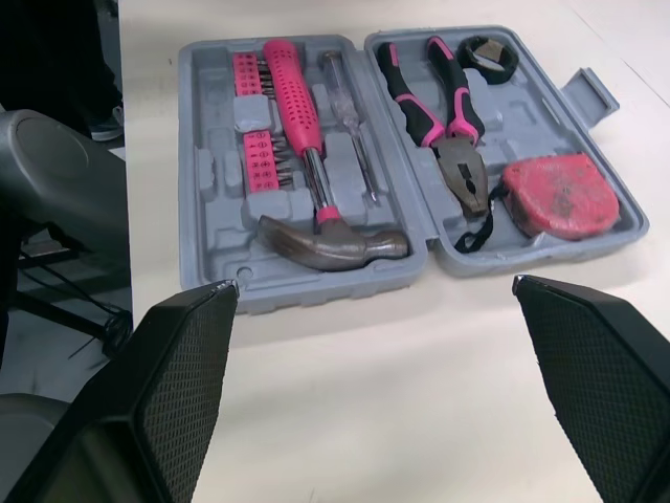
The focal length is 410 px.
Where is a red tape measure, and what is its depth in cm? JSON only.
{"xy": [560, 193], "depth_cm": 22.9}
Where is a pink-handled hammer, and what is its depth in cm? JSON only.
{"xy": [315, 189], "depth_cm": 23.0}
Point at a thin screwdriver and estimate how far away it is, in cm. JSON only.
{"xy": [351, 126], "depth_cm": 25.8}
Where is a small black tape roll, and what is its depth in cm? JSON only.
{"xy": [492, 55], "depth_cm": 31.2}
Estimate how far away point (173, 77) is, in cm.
29.3
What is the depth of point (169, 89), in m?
0.29
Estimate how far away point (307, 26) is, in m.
0.34
